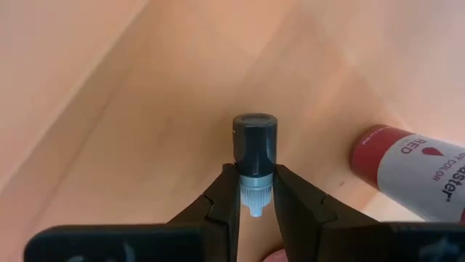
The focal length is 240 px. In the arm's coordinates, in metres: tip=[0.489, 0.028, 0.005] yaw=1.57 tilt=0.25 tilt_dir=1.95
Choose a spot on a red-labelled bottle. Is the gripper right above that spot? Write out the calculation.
Red-labelled bottle: pixel (414, 175)
Where the gripper would land: (256, 173)
Gap right in the image ≈ 0.066 m
Gap up in the image ≈ 0.001 m
Image right, in the arm's axes = (cos(yaw), sin(yaw)) = (cos(1.57), sin(1.57)) = (0.001, 1.000)
Image up, in the arm's axes = (-sin(yaw), cos(yaw)) = (-1.000, 0.001)
Move = gap right × image right + gap up × image up = 0.066 × (0.001, 1.000) + 0.001 × (-1.000, 0.001) = (-0.001, 0.066) m
New position = tip + move = (0.489, 0.028) + (-0.001, 0.066) = (0.488, 0.094) m
Distance to move = √((-0.001)² + 0.066²) = 0.066 m
Lined up (within 0.02 m)? 0.066 ≥ 0.02, so no
